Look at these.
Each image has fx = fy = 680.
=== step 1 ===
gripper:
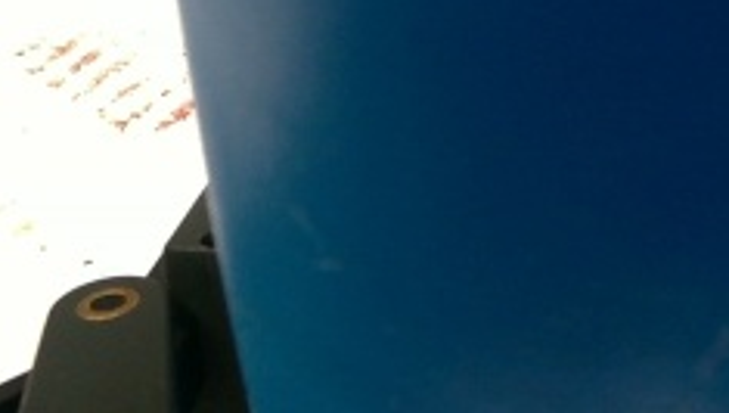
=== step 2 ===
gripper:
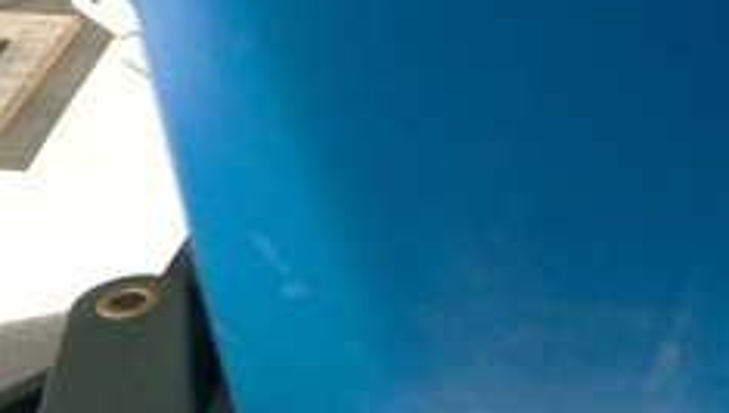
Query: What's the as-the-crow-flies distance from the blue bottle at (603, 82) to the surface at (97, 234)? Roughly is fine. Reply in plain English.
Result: The distance separating the blue bottle at (603, 82) and the surface at (97, 234) is roughly 132 centimetres.
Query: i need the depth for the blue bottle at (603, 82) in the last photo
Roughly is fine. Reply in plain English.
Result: Looking through the camera, the blue bottle at (603, 82) in the last photo is about 4 centimetres away.
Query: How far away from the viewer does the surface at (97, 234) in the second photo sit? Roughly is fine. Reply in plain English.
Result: The surface at (97, 234) in the second photo appears at a camera distance of 127 centimetres.
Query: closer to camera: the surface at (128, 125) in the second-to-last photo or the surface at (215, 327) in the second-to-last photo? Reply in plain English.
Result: Looking at the surface at (128, 125) in the second-to-last photo and the surface at (215, 327) in the second-to-last photo, what sits nearer the lens is the surface at (215, 327) in the second-to-last photo.
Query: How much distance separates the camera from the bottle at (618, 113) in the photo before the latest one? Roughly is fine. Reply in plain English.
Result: Relative to the camera, the bottle at (618, 113) in the photo before the latest one sits at a depth of 4 centimetres.
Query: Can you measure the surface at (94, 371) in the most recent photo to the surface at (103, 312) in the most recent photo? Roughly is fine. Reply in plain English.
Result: The direct distance between the surface at (94, 371) in the most recent photo and the surface at (103, 312) in the most recent photo works out to 1 centimetre.
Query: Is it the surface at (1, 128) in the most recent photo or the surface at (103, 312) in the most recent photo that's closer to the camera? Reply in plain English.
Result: Comparing the surface at (1, 128) in the most recent photo with the surface at (103, 312) in the most recent photo, the nearer to the camera is the surface at (103, 312) in the most recent photo.
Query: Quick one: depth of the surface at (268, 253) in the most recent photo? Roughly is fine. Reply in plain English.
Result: The distance from the camera to the surface at (268, 253) in the most recent photo is 6 centimetres.
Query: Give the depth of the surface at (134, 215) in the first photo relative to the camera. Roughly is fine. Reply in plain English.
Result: From the lens, the surface at (134, 215) in the first photo is about 19 centimetres away.
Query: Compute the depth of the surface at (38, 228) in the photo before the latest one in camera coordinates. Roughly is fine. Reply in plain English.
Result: The z-distance from the camera to the surface at (38, 228) in the photo before the latest one is 18 centimetres.
